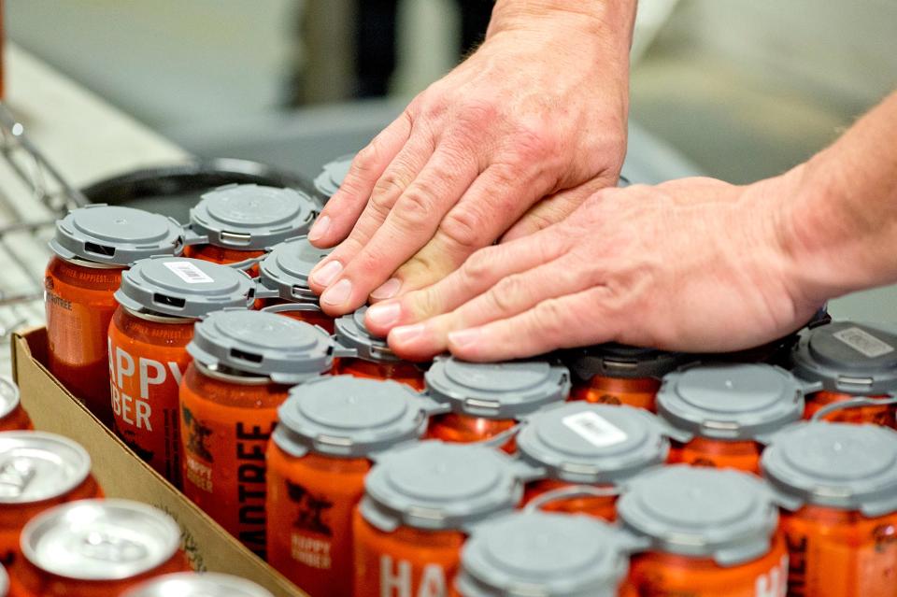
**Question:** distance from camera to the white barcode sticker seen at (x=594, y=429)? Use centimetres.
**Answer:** Roughly 77.2 cm.

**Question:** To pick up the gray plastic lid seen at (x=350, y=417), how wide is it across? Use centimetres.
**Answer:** Roughly 6.2 cm.

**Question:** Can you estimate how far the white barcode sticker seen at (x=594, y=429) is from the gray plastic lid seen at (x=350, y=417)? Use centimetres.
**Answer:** Roughly 9.7 cm.

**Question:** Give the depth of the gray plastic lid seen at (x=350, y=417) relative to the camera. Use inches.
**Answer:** Roughly 30.3 in.

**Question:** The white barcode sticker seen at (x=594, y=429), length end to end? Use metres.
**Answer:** Roughly 0.026 m.

